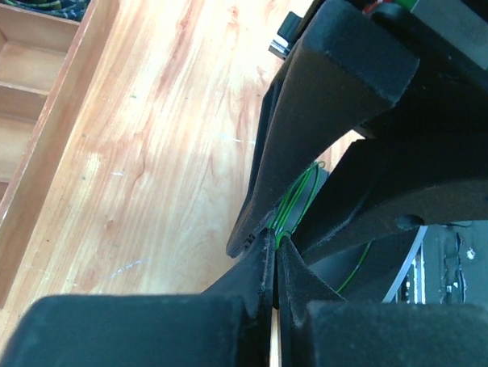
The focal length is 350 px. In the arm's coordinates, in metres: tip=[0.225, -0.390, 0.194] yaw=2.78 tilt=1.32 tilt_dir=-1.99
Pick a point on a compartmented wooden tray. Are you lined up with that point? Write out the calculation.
Compartmented wooden tray: at (35, 56)
Going straight down, the gripper lands at: (276, 241)
Offset right in the picture ≈ -0.224 m
Offset up in the picture ≈ 0.233 m
Picture right, in the arm's axes = (cos(yaw), sin(yaw)) = (cos(2.78), sin(2.78)) = (-0.935, 0.354)
Picture up, in the arm's axes = (-sin(yaw), cos(yaw)) = (-0.354, -0.935)
Move = offset right · picture right + offset up · picture up = -0.224 · (-0.935, 0.354) + 0.233 · (-0.354, -0.935) = (0.127, -0.297) m
New position = tip + move = (0.225, -0.390) + (0.127, -0.297) = (0.352, -0.687) m
Length of the move = √(0.127² + (-0.297)²) = 0.323 m
Lined up (within 0.02 m)? 0.323 ≥ 0.02, so no
